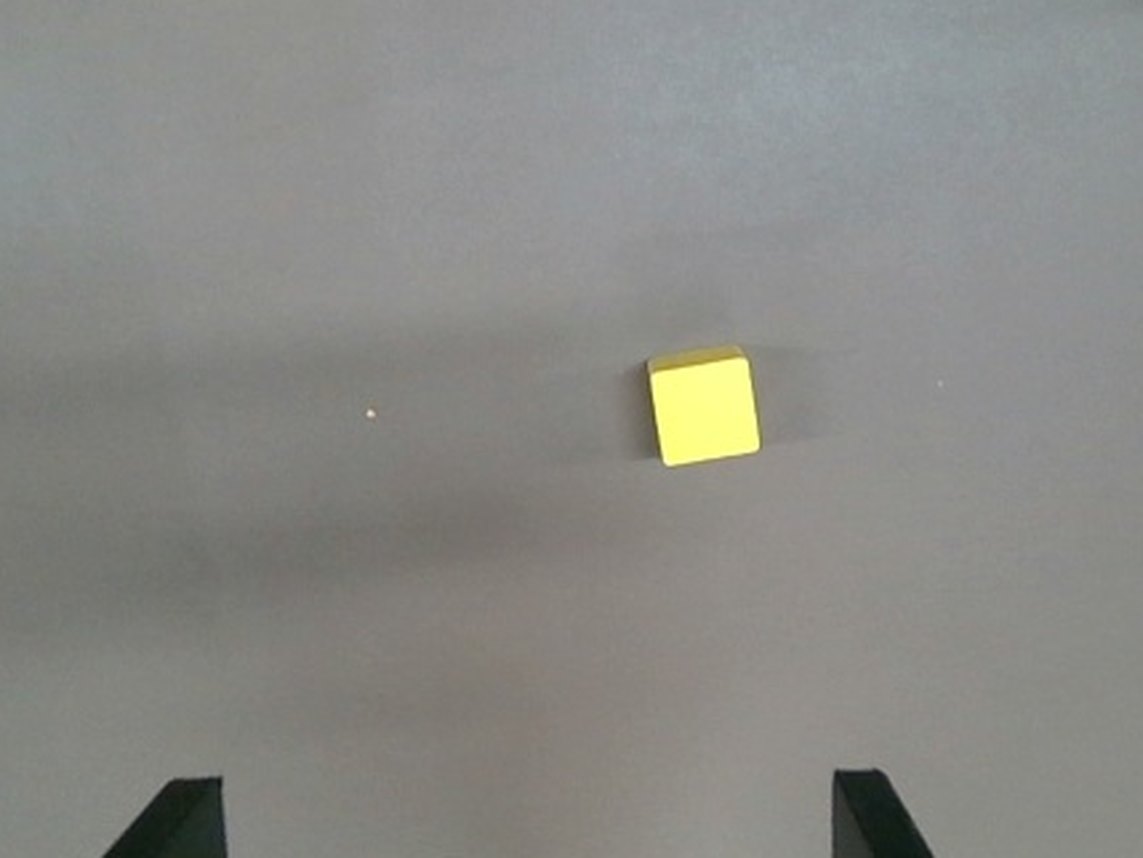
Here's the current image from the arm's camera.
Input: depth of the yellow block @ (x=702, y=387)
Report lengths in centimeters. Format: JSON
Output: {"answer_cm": 52}
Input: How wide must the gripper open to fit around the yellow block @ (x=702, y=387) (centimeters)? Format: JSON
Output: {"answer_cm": 5}
